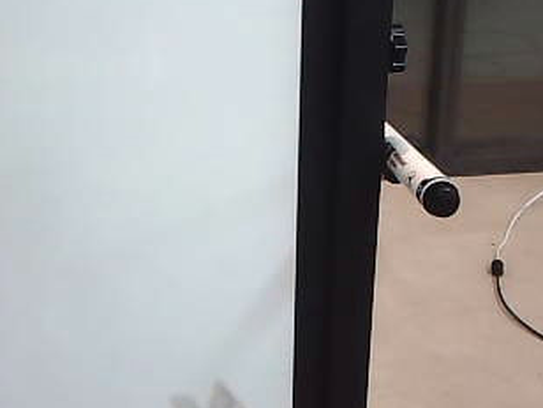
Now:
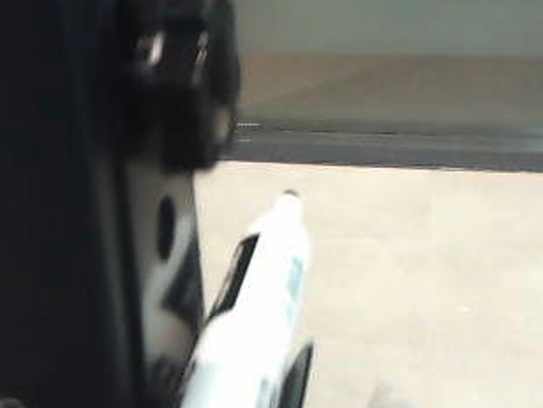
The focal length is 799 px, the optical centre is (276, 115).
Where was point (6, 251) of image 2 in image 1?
[360, 91]
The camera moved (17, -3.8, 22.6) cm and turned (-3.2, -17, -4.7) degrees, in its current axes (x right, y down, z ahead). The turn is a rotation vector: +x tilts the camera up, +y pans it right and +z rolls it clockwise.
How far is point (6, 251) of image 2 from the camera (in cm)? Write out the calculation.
Same point in image 1: (360, 91)
Lens distortion: small
With the camera's turn undone = (360, 91) rotated by (3.2, 17, 4.7) degrees = (620, 60)
Parallax in x = 620 − 6 = 614 px
Pixels from centre = 620 − 276 = 344 px
Depth = (focal length × move right − pixels from centre × move ahead) / parallax = (799 × 17 − 344 × 22.6) / 614 = (13583 − 7774.4) / 614 = 5808.6 / 614 = 9.5 cm
